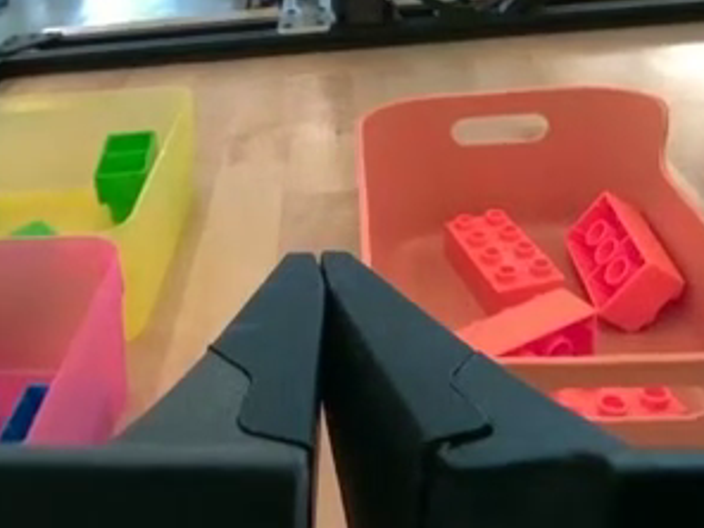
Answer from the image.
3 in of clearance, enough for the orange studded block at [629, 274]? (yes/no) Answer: Yes
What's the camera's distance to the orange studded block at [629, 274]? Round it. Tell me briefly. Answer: The orange studded block at [629, 274] lies at roughly 12 in from the camera.
